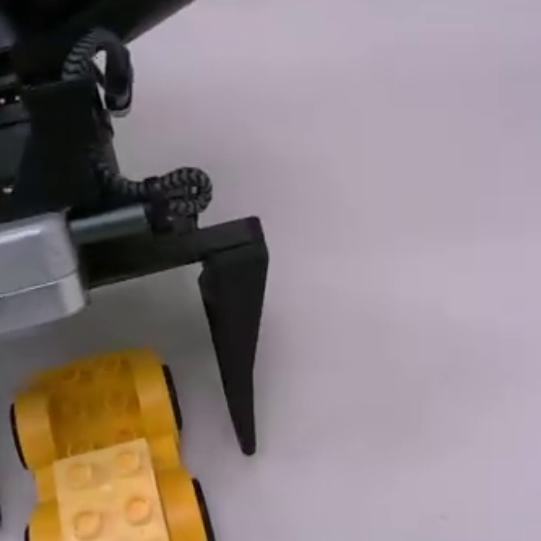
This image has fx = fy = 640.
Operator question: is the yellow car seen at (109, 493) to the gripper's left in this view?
yes
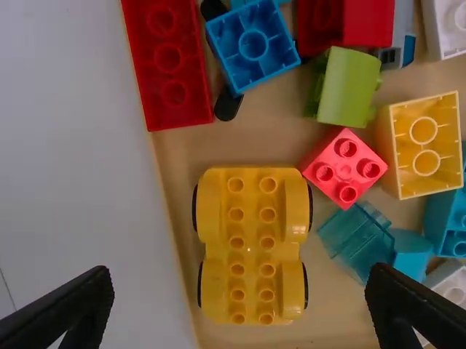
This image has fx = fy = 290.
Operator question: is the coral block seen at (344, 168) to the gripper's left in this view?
no
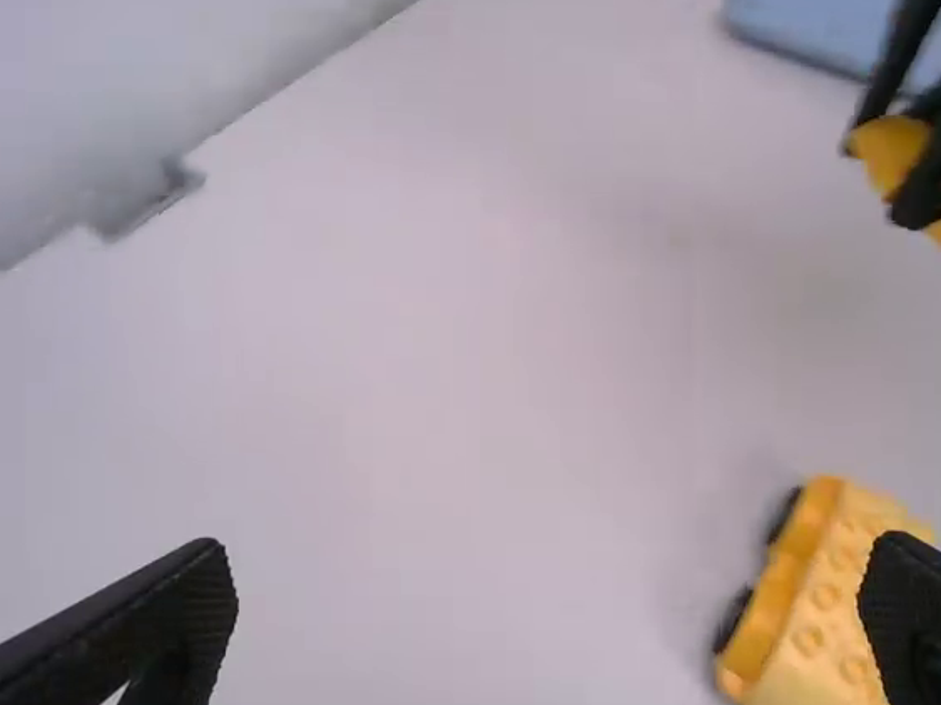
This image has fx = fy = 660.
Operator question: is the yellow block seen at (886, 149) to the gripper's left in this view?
no
